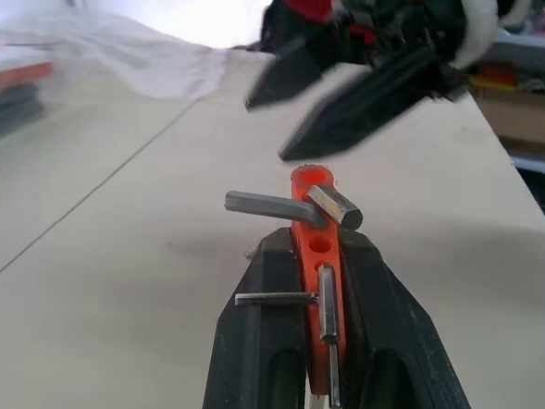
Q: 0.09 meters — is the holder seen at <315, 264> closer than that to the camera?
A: Yes.
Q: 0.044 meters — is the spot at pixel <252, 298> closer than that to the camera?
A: No.
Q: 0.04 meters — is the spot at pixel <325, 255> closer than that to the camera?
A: No.
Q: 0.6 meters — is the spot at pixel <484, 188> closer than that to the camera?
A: Yes.
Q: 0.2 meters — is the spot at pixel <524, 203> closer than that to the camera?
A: No.
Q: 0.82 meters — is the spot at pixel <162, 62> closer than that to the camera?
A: Yes.
